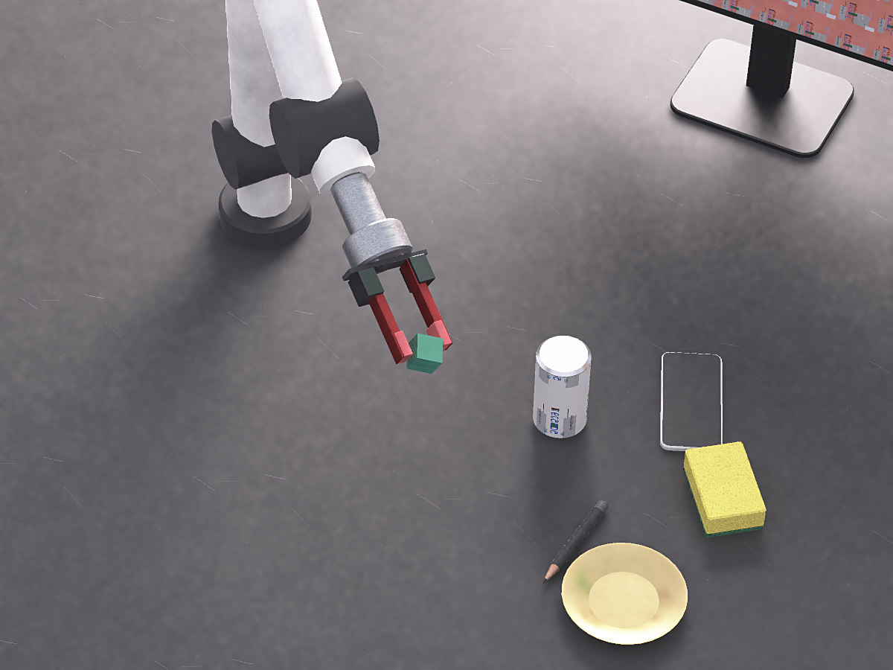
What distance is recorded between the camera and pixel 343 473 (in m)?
3.152

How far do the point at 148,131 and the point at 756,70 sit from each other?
835 mm

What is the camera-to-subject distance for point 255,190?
3.359 meters

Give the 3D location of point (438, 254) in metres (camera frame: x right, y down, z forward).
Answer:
(-0.010, -0.105, 3.400)

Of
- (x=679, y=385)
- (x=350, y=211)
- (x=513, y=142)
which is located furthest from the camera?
(x=513, y=142)

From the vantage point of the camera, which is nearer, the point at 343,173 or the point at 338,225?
the point at 343,173

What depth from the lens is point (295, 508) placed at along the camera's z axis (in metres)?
3.115

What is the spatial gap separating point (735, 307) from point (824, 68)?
0.484 meters

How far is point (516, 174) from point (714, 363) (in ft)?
1.377

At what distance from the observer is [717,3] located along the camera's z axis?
3518mm

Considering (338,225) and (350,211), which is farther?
(338,225)

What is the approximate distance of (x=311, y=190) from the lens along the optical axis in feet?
11.406

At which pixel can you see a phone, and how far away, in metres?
[690,400], 3.223 metres

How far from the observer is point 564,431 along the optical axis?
3.177 metres

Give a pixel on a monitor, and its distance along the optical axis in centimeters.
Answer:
[769, 75], 357.4 centimeters

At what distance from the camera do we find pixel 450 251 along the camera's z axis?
3.403m

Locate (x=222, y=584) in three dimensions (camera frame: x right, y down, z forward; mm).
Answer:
(-261, 289, 3039)

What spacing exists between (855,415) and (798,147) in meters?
0.466

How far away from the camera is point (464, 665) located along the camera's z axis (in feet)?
9.727
